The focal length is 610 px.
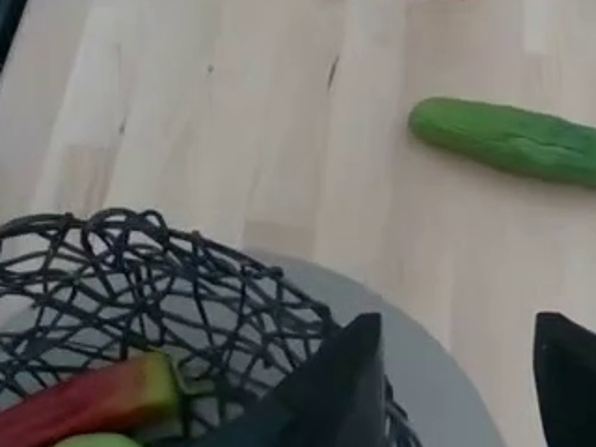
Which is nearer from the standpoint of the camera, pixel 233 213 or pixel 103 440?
pixel 103 440

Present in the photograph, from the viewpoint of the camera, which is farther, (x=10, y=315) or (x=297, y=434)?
(x=10, y=315)

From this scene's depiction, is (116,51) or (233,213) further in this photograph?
(116,51)

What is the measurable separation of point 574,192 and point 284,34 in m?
0.245

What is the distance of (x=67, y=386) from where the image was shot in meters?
0.341

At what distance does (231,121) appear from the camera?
17.38 inches

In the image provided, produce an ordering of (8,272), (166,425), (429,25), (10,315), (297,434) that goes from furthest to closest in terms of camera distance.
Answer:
(429,25) > (10,315) > (166,425) > (8,272) > (297,434)

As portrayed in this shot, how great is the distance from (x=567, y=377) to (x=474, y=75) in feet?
1.311

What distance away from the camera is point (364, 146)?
42.9cm

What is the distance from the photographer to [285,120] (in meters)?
0.440

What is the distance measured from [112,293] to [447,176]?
0.752 feet

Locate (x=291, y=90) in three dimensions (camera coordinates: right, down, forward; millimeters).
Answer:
(-3, -97, 448)

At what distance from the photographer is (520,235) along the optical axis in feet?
1.307

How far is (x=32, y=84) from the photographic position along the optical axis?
460 millimetres

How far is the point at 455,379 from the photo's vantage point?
367mm

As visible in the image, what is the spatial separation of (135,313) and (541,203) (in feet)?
0.900

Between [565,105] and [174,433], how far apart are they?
352 millimetres

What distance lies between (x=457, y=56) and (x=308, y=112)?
4.86 inches

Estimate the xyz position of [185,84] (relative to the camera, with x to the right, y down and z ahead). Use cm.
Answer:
(-7.9, -10.0, 45.4)

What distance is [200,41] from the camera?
46.7cm

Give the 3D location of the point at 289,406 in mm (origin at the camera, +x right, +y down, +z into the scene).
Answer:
(-1, 22, 71)

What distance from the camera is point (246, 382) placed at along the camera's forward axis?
36.7 cm

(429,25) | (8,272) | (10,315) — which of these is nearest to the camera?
(8,272)
